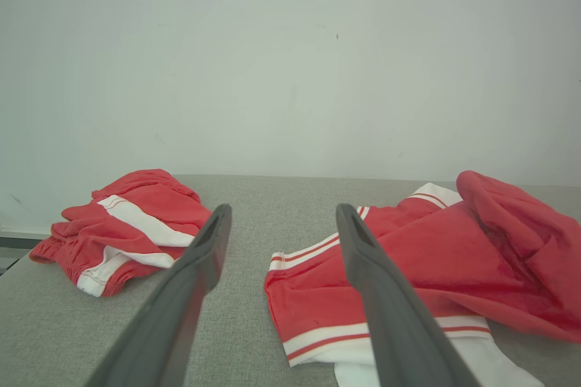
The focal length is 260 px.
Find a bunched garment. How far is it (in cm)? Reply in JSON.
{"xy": [130, 226], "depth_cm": 24.2}
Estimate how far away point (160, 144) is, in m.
0.623
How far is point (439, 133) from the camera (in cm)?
59.8
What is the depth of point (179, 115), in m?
0.592
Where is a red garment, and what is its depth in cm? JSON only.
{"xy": [431, 257], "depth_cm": 24.5}
